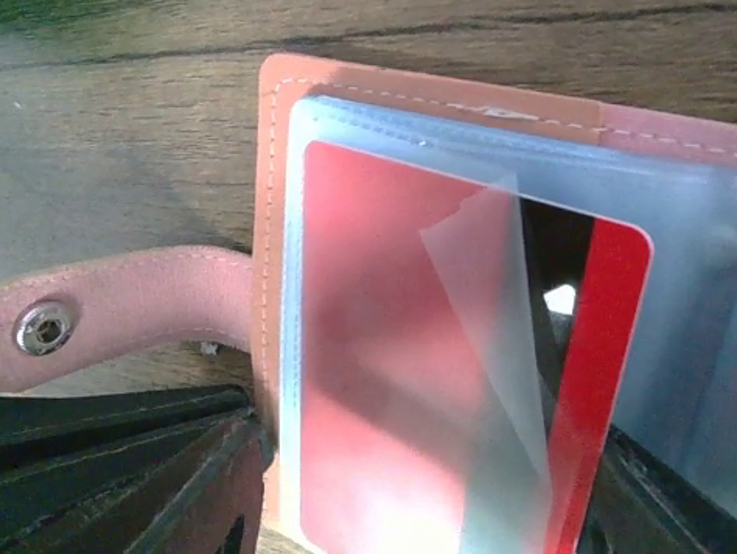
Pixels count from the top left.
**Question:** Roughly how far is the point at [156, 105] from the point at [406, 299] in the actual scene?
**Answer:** About 7.2 centimetres.

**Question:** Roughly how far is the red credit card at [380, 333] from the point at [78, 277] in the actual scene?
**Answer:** About 5.6 centimetres.

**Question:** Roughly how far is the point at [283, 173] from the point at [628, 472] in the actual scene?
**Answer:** About 7.0 centimetres.

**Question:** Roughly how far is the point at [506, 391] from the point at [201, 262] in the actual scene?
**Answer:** About 6.8 centimetres.

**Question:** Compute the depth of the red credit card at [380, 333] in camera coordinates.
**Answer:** About 9.9 centimetres.

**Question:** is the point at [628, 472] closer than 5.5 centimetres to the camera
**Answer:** No.

